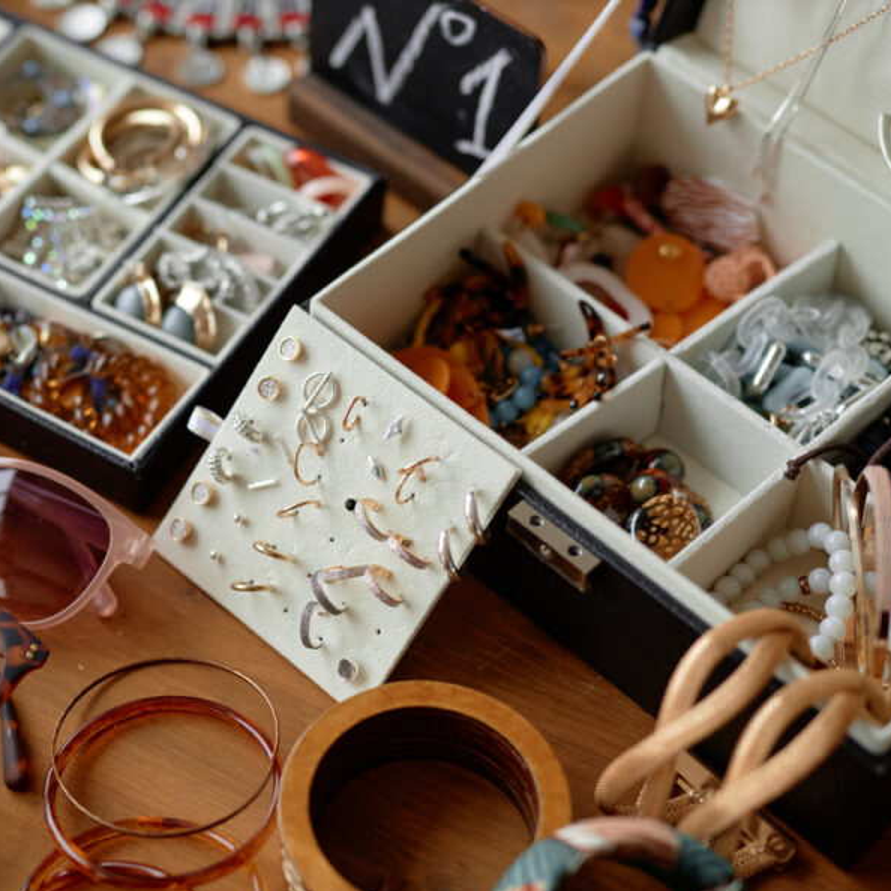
30cm: is the wooden bangle located at 387,743 farther than that from the camera?
Answer: yep
The white beaded bracelet located at 791,585 — depth in centimetres? Leave out the unit.
Answer: 70.1
30cm — is the tortoiseshell bangle located at 159,824 closer than that to the camera?
Answer: nope
For this image, determine the depth of the point at 147,734. [centimetres] Leave out the unit.
Answer: 70.6
I want to know how far the point at 687,167 is from the camera. [centimetres] Leave out the unit.
Answer: 79.6
Camera distance of the point at 296,695 in centimetres? Leave out the unit.
Answer: 70.9
What depth would a depth sensor at the camera report for the point at 425,827 in centimetres? Leave out the unit.
Answer: 67.4
